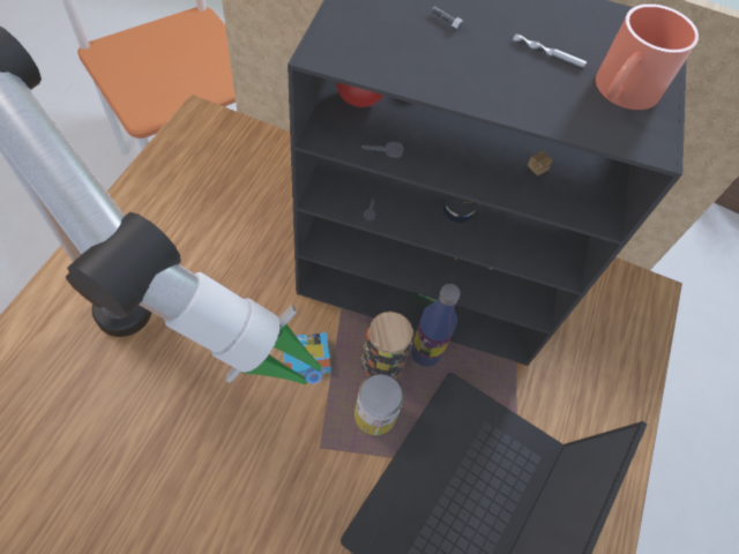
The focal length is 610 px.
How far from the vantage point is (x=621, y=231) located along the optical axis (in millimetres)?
802

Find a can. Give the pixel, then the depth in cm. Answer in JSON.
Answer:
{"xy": [378, 404], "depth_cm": 97.0}

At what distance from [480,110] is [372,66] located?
0.140 m

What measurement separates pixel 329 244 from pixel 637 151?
21.67 inches

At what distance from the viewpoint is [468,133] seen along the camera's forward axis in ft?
2.852

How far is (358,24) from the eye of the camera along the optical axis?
75.8 cm

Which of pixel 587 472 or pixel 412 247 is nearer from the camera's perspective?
pixel 587 472

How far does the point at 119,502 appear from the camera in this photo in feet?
3.174

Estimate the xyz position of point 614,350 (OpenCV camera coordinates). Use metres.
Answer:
(0.479, 0.143, 1.184)

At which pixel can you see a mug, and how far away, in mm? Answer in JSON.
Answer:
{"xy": [644, 58], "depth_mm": 665}

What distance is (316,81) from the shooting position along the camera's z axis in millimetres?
839

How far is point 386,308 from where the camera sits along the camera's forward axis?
3.873ft

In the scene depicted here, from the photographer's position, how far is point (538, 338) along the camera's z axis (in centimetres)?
110.3

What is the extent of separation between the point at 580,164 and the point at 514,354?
1.403 feet

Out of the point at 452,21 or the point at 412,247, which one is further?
the point at 412,247

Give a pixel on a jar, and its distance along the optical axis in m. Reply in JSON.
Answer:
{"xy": [387, 344], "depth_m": 0.992}

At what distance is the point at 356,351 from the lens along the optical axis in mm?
1134

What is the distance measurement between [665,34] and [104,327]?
3.197ft

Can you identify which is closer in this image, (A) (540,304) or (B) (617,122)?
(B) (617,122)

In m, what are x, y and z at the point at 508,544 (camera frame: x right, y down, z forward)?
(0.223, 0.428, 0.973)
